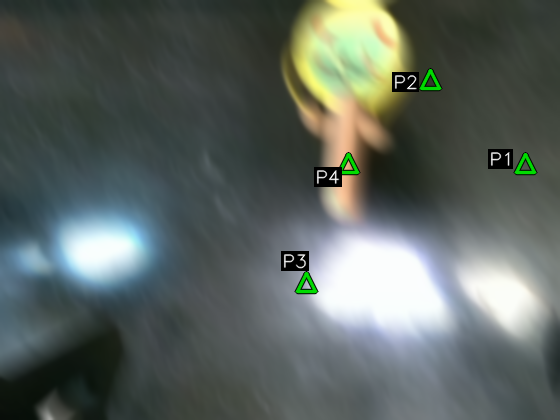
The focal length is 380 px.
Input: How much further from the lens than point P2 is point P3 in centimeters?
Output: About 3.2 centimeters further away.
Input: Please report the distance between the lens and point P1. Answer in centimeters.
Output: Maybe 17.0 centimeters.
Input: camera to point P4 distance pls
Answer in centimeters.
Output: Looks like 17.6 centimeters.
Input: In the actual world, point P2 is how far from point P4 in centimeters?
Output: The distance is about 5.6 centimeters.
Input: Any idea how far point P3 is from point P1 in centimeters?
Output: It comes to 12.3 centimeters.
